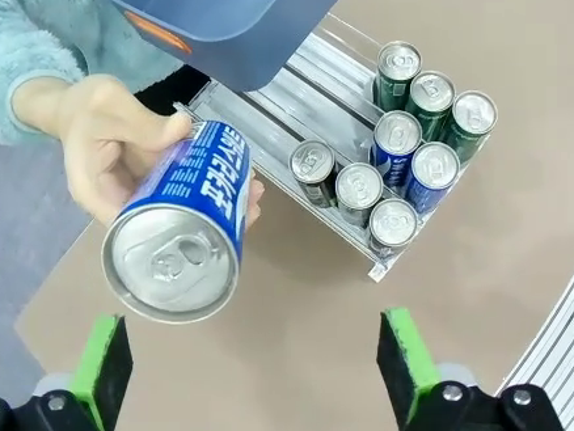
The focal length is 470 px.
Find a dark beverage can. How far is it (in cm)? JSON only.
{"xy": [312, 157], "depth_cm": 52.1}
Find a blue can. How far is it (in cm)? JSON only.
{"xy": [434, 167], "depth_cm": 47.1}
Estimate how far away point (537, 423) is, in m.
0.08
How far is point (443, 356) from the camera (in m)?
0.54
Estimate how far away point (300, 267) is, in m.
0.61
